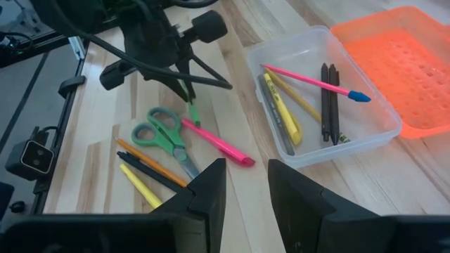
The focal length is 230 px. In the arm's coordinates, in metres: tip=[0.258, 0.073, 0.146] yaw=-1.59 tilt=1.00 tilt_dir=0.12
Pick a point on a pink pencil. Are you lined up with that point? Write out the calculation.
Pink pencil: at (356, 95)
Where the gripper would land if it went straight down: (269, 237)
Error right in the image ≈ 0.124 m
Error up in the image ≈ 0.147 m
Image right, in the arm's axes = (cos(yaw), sin(yaw)) = (cos(-1.59), sin(-1.59)) = (-0.019, -1.000)
Image up, in the arm's axes = (-sin(yaw), cos(yaw)) = (1.000, -0.019)
Move = error right × image right + error up × image up = 0.124 × (-0.019, -1.000) + 0.147 × (1.000, -0.019) = (0.145, -0.127) m
New position = tip + move = (0.258, 0.073) + (0.145, -0.127) = (0.403, -0.054) m
Length of the move = √(0.145² + (-0.127)²) = 0.193 m
Lined up (within 0.02 m)? 0.193 ≥ 0.02, so no
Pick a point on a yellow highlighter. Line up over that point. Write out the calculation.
Yellow highlighter: at (294, 133)
Where the gripper would land if it went straight down: (269, 237)
Error right in the image ≈ 0.045 m
Error up in the image ≈ 0.116 m
Image right, in the arm's axes = (cos(yaw), sin(yaw)) = (cos(-1.59), sin(-1.59)) = (-0.019, -1.000)
Image up, in the arm's axes = (-sin(yaw), cos(yaw)) = (1.000, -0.019)
Move = error right × image right + error up × image up = 0.045 × (-0.019, -1.000) + 0.116 × (1.000, -0.019) = (0.115, -0.047) m
New position = tip + move = (0.258, 0.073) + (0.115, -0.047) = (0.373, 0.026) m
Length of the move = √(0.115² + (-0.047)²) = 0.124 m
Lined up to begin with (within 0.02 m)? 0.124 ≥ 0.02, so no
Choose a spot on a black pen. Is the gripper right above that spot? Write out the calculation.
Black pen: at (324, 71)
Where the gripper would land if it went straight down: (269, 237)
Error right in the image ≈ 0.106 m
Error up in the image ≈ 0.219 m
Image right, in the arm's axes = (cos(yaw), sin(yaw)) = (cos(-1.59), sin(-1.59)) = (-0.019, -1.000)
Image up, in the arm's axes = (-sin(yaw), cos(yaw)) = (1.000, -0.019)
Move = error right × image right + error up × image up = 0.106 × (-0.019, -1.000) + 0.219 × (1.000, -0.019) = (0.217, -0.110) m
New position = tip + move = (0.258, 0.073) + (0.217, -0.110) = (0.475, -0.037) m
Length of the move = √(0.217² + (-0.110)²) = 0.243 m
Lined up (within 0.02 m)? 0.243 ≥ 0.02, so no
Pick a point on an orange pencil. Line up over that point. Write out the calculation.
Orange pencil: at (145, 159)
Where the gripper would land if it went straight down: (269, 237)
Error right in the image ≈ -0.164 m
Error up in the image ≈ 0.109 m
Image right, in the arm's axes = (cos(yaw), sin(yaw)) = (cos(-1.59), sin(-1.59)) = (-0.019, -1.000)
Image up, in the arm's axes = (-sin(yaw), cos(yaw)) = (1.000, -0.019)
Move = error right × image right + error up × image up = -0.164 × (-0.019, -1.000) + 0.109 × (1.000, -0.019) = (0.112, 0.162) m
New position = tip + move = (0.258, 0.073) + (0.112, 0.162) = (0.370, 0.235) m
Length of the move = √(0.112² + 0.162²) = 0.197 m
Lined up to begin with (within 0.02 m)? 0.197 ≥ 0.02, so no
